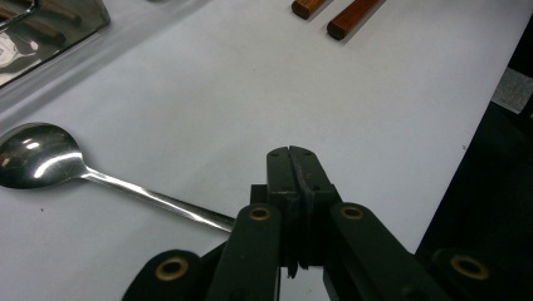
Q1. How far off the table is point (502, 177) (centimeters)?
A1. It's 0.0 cm up.

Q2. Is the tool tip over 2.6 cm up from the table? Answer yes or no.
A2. Yes.

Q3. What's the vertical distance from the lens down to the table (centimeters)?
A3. It's 14.5 cm up.

